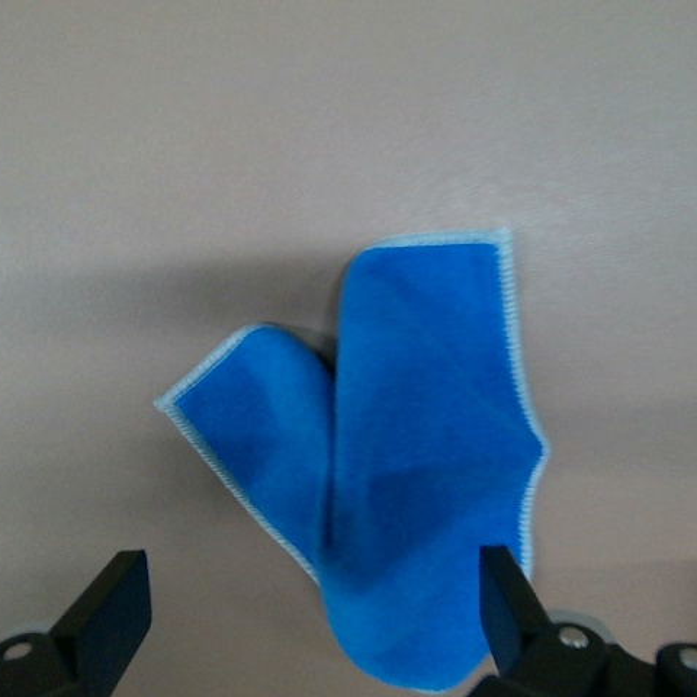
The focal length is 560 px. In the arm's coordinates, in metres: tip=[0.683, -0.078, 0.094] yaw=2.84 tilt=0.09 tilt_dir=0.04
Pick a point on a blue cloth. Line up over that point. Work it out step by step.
Blue cloth: at (384, 471)
Where the gripper would land: (343, 457)
Offset right in the image ≈ 0.018 m
Offset up in the image ≈ -0.006 m
Image right, in the arm's axes = (cos(yaw), sin(yaw)) = (cos(2.84), sin(2.84)) = (-0.955, 0.297)
Image up, in the arm's axes = (-sin(yaw), cos(yaw)) = (-0.297, -0.955)
Move = offset right · image right + offset up · image up = 0.018 · (-0.955, 0.297) + (-0.006) · (-0.297, -0.955) = (-0.015, 0.011) m
Target = tip + move = (0.683, -0.078) + (-0.015, 0.011) = (0.668, -0.067) m
Length of the move = √((-0.015)² + 0.011²) = 0.019 m
Already lined up (within 0.02 m)? 0.019 < 0.02, so yes
